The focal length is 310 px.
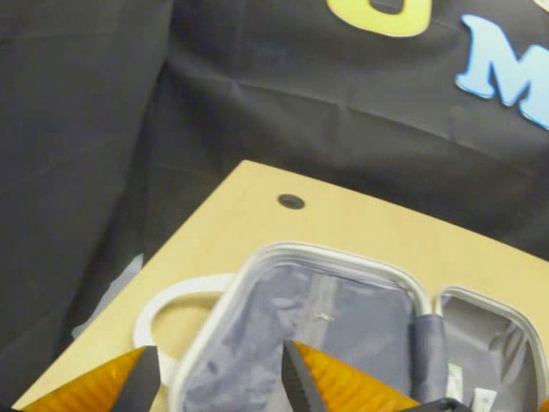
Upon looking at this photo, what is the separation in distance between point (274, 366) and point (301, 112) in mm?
797

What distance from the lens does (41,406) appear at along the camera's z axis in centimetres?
5.7

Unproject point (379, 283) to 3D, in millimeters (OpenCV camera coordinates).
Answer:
(147, 116, 387)

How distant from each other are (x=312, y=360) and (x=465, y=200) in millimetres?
942

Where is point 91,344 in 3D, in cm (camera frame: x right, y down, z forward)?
(-19.5, 17.4, 25.8)

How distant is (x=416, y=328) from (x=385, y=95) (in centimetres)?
72.5

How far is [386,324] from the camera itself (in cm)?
33.3

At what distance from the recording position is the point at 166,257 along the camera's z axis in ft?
1.371

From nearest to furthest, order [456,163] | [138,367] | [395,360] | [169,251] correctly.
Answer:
[138,367], [395,360], [169,251], [456,163]

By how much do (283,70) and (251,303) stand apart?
2.578ft

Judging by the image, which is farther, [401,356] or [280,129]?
[280,129]

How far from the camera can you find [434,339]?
0.290 meters

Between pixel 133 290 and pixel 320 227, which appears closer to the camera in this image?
pixel 133 290

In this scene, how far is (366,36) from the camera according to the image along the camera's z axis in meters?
0.736

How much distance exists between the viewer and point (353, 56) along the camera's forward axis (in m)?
0.772

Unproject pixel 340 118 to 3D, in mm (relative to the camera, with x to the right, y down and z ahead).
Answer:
(203, -291, 858)

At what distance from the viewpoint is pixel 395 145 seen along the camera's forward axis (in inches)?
33.24

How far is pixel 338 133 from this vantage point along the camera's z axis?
87.7cm

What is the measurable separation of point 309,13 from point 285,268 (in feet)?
2.731

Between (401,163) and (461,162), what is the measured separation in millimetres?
202

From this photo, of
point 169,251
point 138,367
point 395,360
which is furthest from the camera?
point 169,251

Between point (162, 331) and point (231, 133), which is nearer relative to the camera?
point (162, 331)

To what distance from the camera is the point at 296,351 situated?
0.128m
